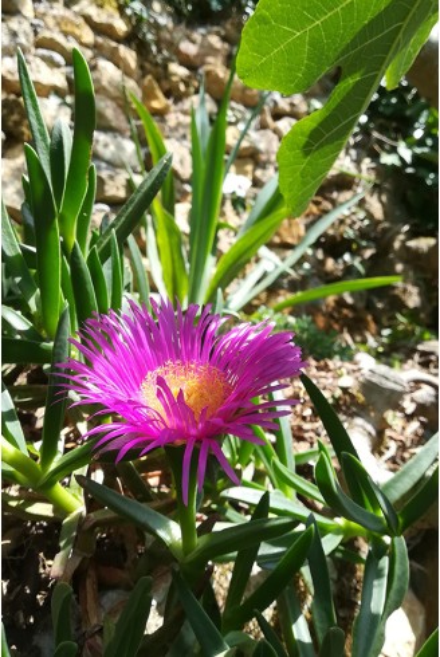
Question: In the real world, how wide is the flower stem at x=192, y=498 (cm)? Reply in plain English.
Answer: A gripper closing on the flower stem at x=192, y=498 needs an opening of about 0.7 centimeters.

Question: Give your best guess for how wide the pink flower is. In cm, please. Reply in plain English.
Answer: The estimated width of the pink flower is 7.9 centimeters.

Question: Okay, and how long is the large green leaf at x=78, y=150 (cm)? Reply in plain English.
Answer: Tip to tip, the large green leaf at x=78, y=150 measures about 8.8 centimeters.

